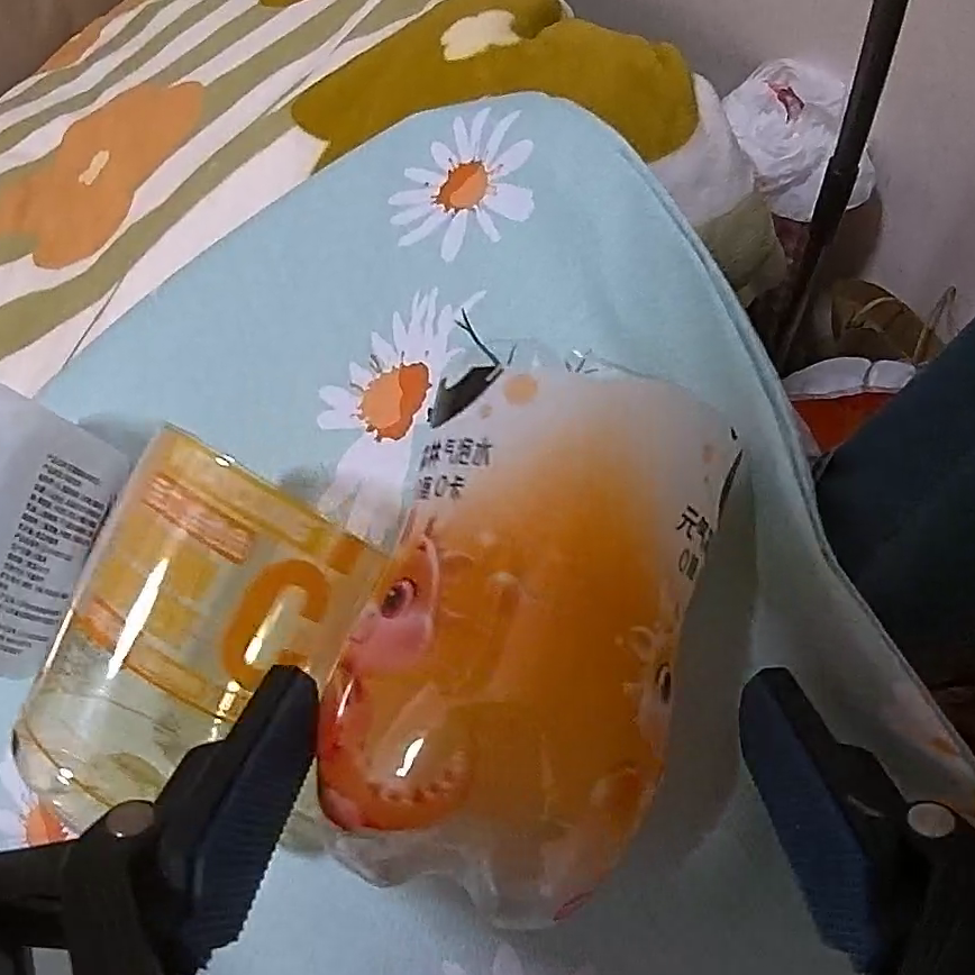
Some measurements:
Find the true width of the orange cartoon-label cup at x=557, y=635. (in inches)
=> I'd say 1.8 in.
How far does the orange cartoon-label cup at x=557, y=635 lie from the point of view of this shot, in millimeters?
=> 92 mm or so.
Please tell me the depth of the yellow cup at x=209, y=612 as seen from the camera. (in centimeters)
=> I'd estimate 10.9 cm.
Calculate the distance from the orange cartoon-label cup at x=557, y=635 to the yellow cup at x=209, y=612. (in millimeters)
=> Around 61 mm.
